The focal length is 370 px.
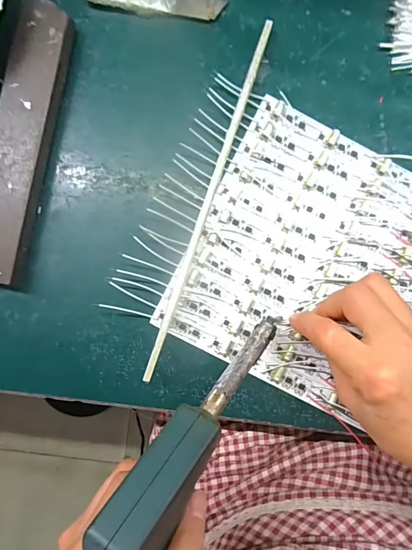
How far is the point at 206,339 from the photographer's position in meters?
0.286

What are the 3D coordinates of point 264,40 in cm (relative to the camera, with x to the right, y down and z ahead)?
(4.6, -17.2, 30.0)

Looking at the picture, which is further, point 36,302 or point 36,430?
point 36,430

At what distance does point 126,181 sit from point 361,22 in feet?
0.724

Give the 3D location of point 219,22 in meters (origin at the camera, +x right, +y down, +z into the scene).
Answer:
(0.012, -0.189, 0.310)

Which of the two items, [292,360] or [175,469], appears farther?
[292,360]

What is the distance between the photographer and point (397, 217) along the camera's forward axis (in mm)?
290

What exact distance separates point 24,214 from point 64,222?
2.6 centimetres

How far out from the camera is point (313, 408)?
27.7cm

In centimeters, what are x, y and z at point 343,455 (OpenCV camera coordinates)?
(12.9, 17.0, 32.3)

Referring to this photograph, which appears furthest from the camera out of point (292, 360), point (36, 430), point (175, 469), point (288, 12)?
point (36, 430)

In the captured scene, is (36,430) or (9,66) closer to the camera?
(9,66)

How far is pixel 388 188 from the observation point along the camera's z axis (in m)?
0.291

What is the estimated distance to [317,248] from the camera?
28.9 centimetres

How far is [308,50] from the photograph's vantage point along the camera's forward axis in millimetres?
307

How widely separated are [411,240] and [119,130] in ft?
0.787

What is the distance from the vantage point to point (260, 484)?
0.324 m

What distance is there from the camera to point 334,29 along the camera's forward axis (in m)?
0.308

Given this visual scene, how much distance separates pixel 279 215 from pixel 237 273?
55 millimetres

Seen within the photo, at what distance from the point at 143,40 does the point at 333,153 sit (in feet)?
0.549

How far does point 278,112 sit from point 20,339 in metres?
0.265

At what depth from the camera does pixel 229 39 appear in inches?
12.16

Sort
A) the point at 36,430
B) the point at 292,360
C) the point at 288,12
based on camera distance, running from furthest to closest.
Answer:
the point at 36,430 > the point at 288,12 > the point at 292,360
